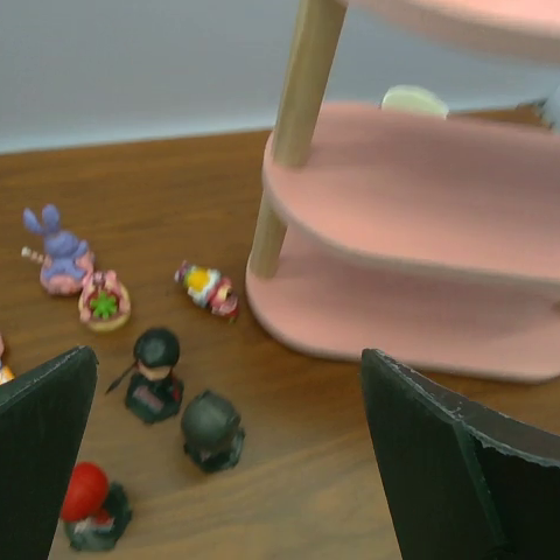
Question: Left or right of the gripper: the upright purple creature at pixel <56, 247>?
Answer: left

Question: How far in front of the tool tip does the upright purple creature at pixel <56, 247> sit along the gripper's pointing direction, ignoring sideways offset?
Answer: about 26.4cm

